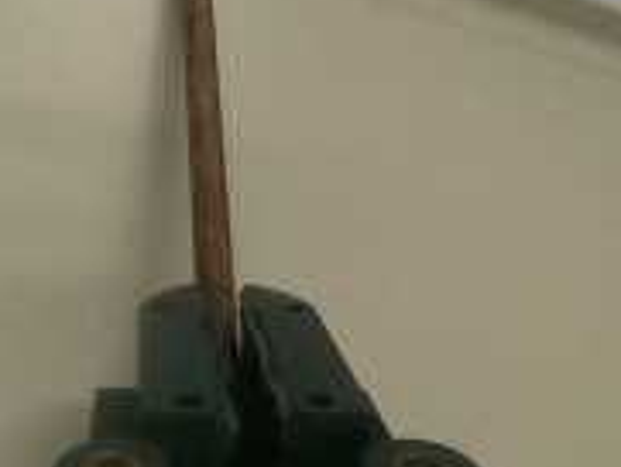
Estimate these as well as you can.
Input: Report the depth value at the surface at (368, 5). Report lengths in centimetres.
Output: Approx. 22.7 centimetres.
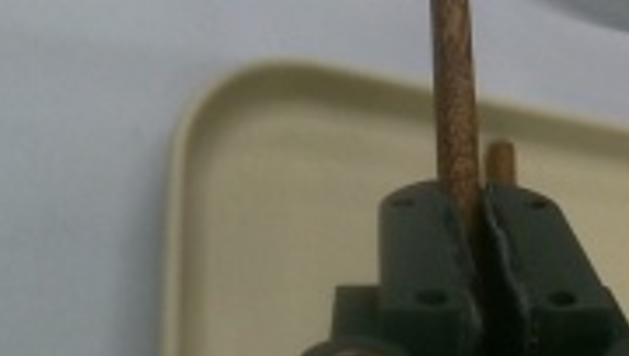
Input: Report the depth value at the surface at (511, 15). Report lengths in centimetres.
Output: Approx. 25.1 centimetres.
